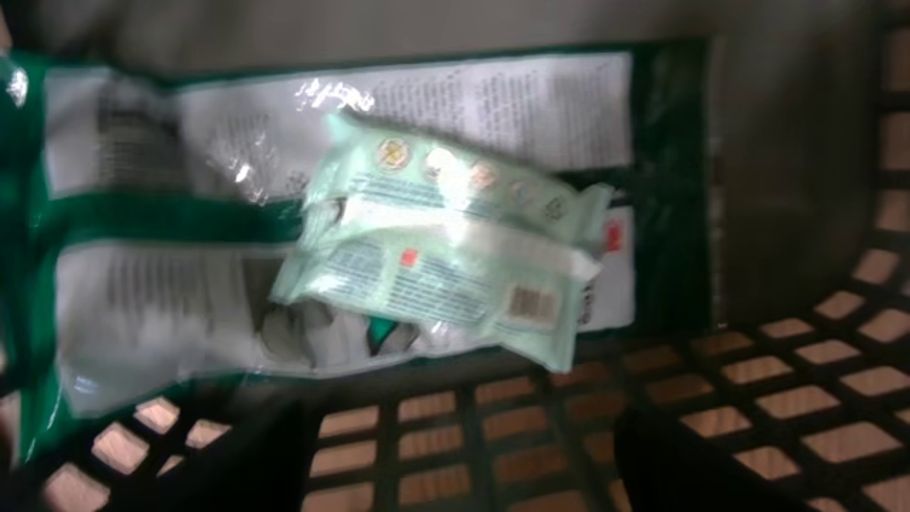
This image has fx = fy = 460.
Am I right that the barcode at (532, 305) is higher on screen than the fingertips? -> Yes
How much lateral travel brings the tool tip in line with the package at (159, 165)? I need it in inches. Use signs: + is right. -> -4.6
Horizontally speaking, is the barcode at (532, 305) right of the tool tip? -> Yes
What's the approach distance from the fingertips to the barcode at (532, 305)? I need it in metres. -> 0.100
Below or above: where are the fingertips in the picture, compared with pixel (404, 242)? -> Below
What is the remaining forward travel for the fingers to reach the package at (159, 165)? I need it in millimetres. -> 106
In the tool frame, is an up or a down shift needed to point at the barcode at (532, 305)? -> down
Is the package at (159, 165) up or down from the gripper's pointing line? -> up
